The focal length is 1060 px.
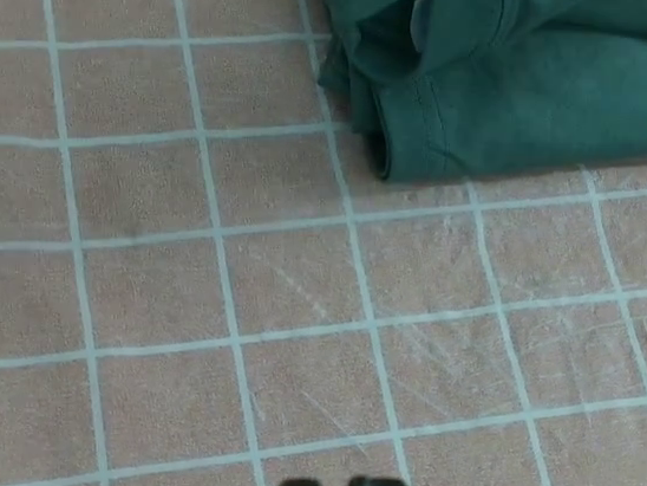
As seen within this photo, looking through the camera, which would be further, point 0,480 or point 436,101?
point 436,101

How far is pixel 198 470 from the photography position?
0.337 metres

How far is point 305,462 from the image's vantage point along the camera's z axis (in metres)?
0.345

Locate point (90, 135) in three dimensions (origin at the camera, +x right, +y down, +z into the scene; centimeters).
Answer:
(-8.3, -3.8, 38.2)

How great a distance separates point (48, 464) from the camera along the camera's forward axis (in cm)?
32.8

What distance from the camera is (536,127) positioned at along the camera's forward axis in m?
0.402

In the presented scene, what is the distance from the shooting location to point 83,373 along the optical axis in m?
0.342

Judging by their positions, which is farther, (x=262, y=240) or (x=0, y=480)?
(x=262, y=240)

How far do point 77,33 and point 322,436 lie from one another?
0.573 ft

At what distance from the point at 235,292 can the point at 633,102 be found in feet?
0.571

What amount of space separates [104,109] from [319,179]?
0.267 ft

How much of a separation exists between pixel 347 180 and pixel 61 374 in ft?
0.412

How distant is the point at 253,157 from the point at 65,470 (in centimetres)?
13.1

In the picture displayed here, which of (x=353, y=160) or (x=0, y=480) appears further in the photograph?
(x=353, y=160)

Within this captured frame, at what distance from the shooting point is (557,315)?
388 mm

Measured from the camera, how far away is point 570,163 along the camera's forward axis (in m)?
0.413

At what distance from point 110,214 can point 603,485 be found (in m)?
0.194

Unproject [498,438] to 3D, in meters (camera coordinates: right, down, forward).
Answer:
(0.060, 0.067, 0.363)

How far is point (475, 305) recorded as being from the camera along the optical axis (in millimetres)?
383

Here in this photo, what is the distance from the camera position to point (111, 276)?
1.183ft

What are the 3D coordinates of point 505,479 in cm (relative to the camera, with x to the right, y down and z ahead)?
(6.2, 8.0, 35.7)
